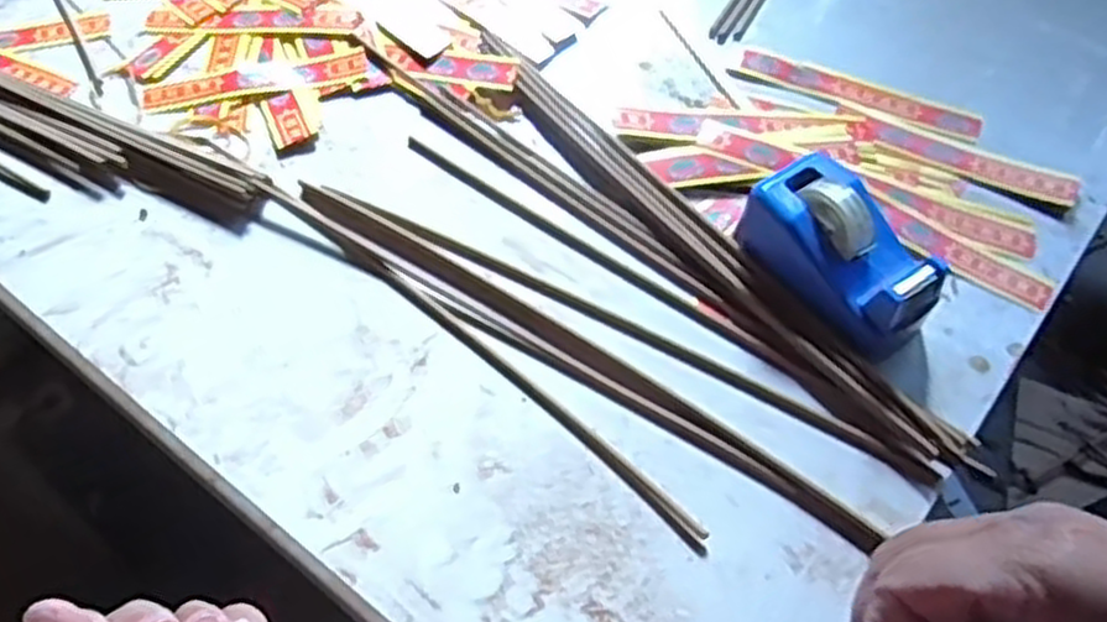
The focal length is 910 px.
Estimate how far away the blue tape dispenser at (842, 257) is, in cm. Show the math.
Edge pixels: (758, 183), (919, 328)
Real size: about 11.1 cm
Apparent size = sqrt((919 - 758)^2 + (328 - 183)^2) = 217 px
Distance from the camera = focal length * real size / apparent size = 910 * 11.1 / 217 = 46.5 cm
